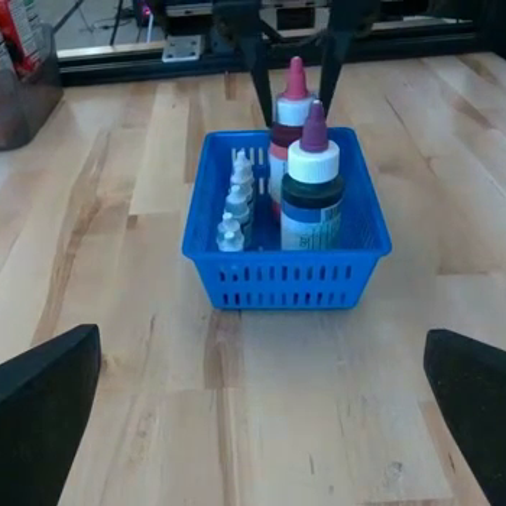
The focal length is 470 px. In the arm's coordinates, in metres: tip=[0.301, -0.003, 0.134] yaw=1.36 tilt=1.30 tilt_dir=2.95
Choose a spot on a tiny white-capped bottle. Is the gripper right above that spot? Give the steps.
Tiny white-capped bottle: at (233, 239)
Where the gripper would land: below the image
Gap right in the image ≈ -0.011 m
Gap up in the image ≈ 0.159 m
Image right, in the arm's axes = (cos(yaw), sin(yaw)) = (cos(1.36), sin(1.36)) = (0.209, 0.978)
Image up, in the arm's axes = (-sin(yaw), cos(yaw)) = (-0.978, 0.209)
Move = gap right · image right + gap up · image up = -0.011 · (0.209, 0.978) + 0.159 · (-0.978, 0.209) = (-0.158, 0.022) m
Target = tip + move = (0.301, -0.003) + (-0.158, 0.022) = (0.143, 0.019) m
Distance to move = √((-0.158)² + 0.022²) = 0.160 m
Lined up (within 0.02 m)? 0.160 ≥ 0.02, so no
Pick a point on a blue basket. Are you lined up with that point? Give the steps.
Blue basket: at (265, 276)
Where the gripper would land: below the image
Gap right in the image ≈ 0.007 m
Gap up in the image ≈ 0.136 m
Image right, in the arm's axes = (cos(yaw), sin(yaw)) = (cos(1.36), sin(1.36)) = (0.209, 0.978)
Image up, in the arm's axes = (-sin(yaw), cos(yaw)) = (-0.978, 0.209)
Move = gap right · image right + gap up · image up = 0.007 · (0.209, 0.978) + 0.136 · (-0.978, 0.209) = (-0.132, 0.035) m
Target = tip + move = (0.301, -0.003) + (-0.132, 0.035) = (0.169, 0.032) m
Distance to move = √((-0.132)² + 0.035²) = 0.137 m
Lined up (within 0.02 m)? 0.137 ≥ 0.02, so no
